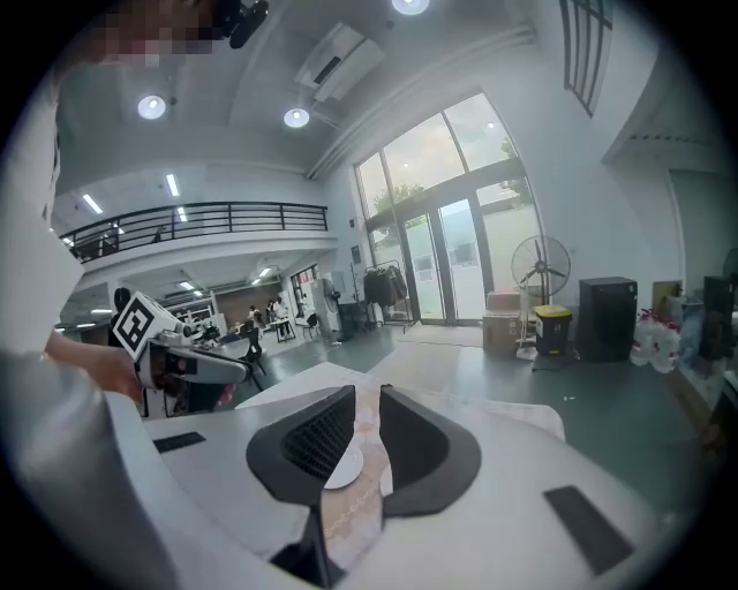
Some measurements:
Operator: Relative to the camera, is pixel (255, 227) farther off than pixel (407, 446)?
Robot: yes
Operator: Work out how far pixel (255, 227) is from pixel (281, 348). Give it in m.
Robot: 2.92
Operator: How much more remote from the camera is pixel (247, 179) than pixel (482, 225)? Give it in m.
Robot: 0.43
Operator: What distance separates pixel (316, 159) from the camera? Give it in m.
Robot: 3.75
